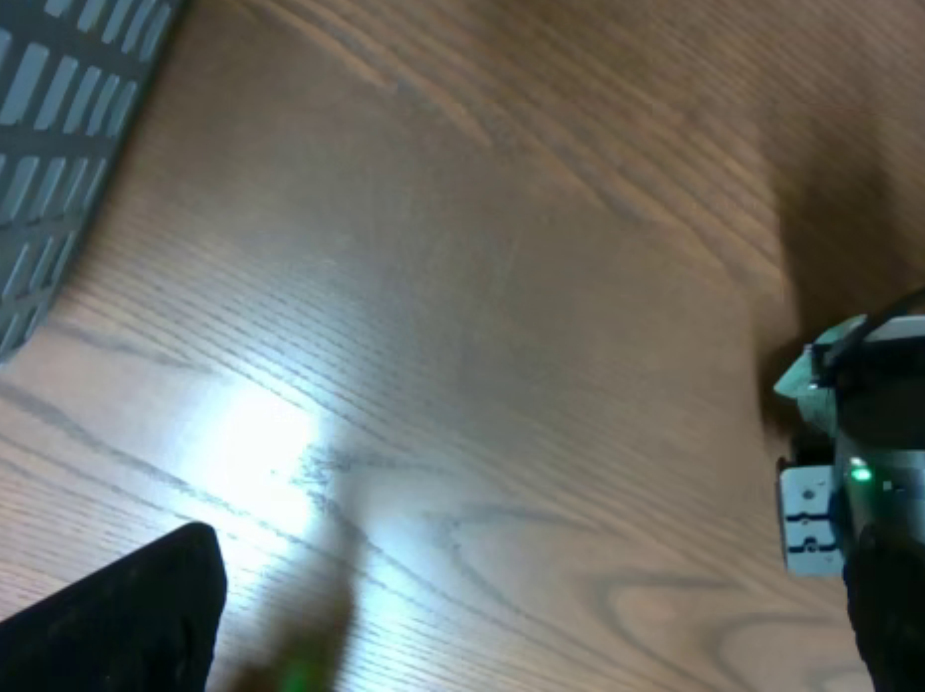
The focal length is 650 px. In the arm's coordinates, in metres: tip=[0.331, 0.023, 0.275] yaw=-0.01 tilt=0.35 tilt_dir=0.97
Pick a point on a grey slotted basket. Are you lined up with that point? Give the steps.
Grey slotted basket: at (22, 52)
Where the gripper would land: (429, 310)
Error right in the picture ≈ -0.126 m
Error up in the picture ≈ 0.099 m
Picture right, in the arm's axes = (cos(yaw), sin(yaw)) = (cos(-0.01), sin(-0.01)) = (1.000, -0.010)
Picture up, in the arm's axes = (-sin(yaw), cos(yaw)) = (0.010, 1.000)
Move = error right · picture right + error up · picture up = -0.126 · (1.000, -0.010) + 0.099 · (0.010, 1.000) = (-0.125, 0.100) m
New position = tip + move = (0.331, 0.023) + (-0.125, 0.100) = (0.206, 0.123) m
Distance to move = √((-0.125)² + 0.100²) = 0.160 m
Lined up (within 0.02 m)? 0.160 ≥ 0.02, so no
